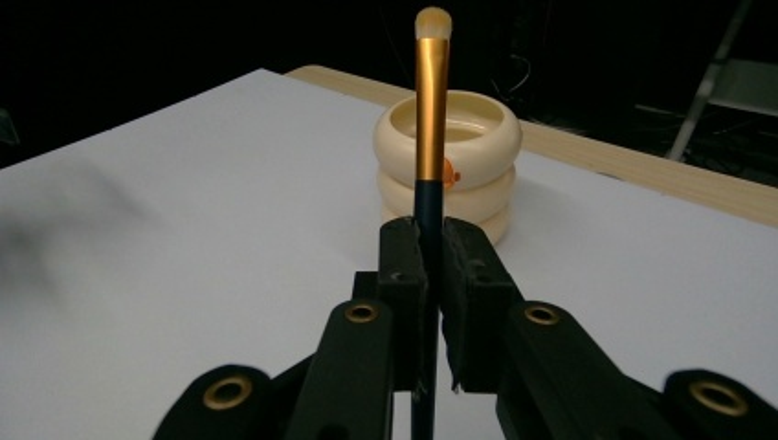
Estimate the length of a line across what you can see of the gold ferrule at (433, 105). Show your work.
Real size: about 2.9 cm
Endpoints: (433, 39), (433, 180)
Apparent size = 180 - 39 = 141 px
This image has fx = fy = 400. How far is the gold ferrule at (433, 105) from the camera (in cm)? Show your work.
Depth = focal length * real size / apparent size = 400 * 2.9 / 141 = 8.2 cm
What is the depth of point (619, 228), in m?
0.312
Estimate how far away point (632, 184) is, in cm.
35.6
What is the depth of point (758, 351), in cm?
22.6
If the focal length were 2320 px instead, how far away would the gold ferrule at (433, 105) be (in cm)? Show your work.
Depth = focal length * real size / apparent size = 2320 * 2.9 / 141 = 47.7 cm
